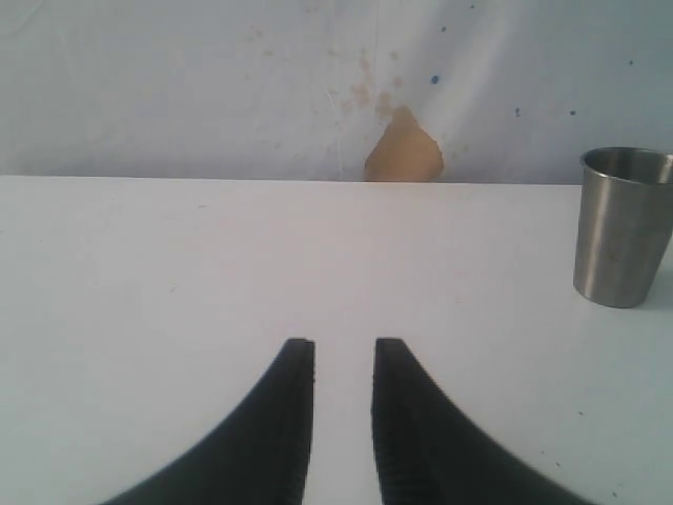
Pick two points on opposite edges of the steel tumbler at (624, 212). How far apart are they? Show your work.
Real size: about 14.1 cm
Opposite edges: (619, 308), (629, 147)
Size in the image = sqrt((629 - 619)^2 + (308 - 147)^2) = 161 px
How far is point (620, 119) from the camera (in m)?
0.69
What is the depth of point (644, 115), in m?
0.69
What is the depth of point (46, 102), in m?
0.74
